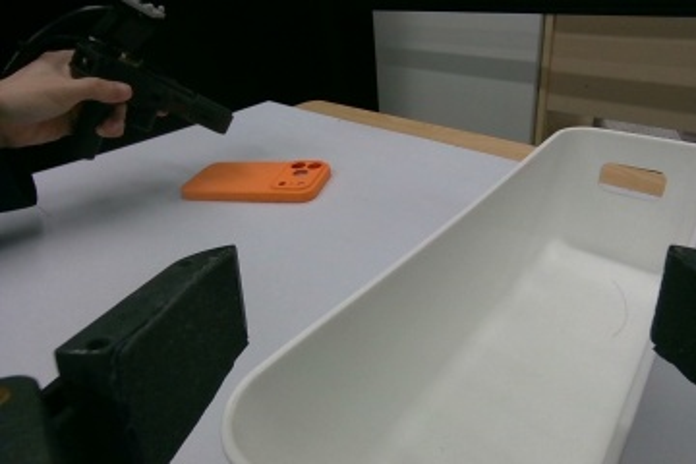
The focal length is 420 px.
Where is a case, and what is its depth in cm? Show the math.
Pixel: (256, 180)
Opposite edges: (188, 180), (327, 180)
Span in pixels = 327 − 188 = 139 px
Physical span ≈ 15.4 cm
Depth = focal length × physical span ÷ span in pixels = 420 × 15.4 ÷ 139 = 46.5 cm
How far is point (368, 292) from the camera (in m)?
0.161
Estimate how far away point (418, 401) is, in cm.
21.6
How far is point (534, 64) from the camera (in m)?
1.437
